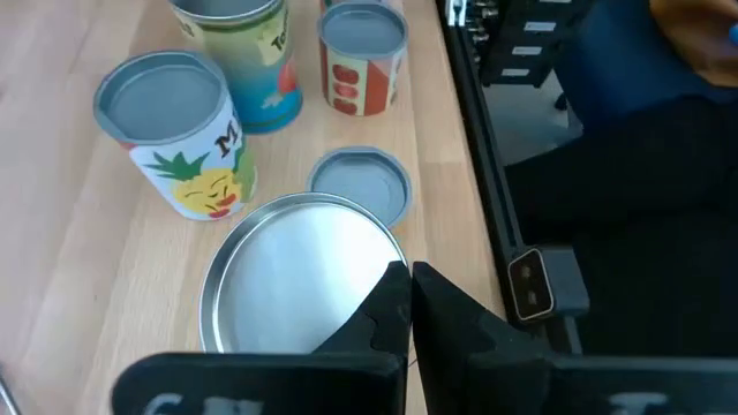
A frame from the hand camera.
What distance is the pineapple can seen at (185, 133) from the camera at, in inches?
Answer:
Somewhere near 7.0 inches.
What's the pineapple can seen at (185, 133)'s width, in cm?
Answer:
6.1 centimeters, roughly.
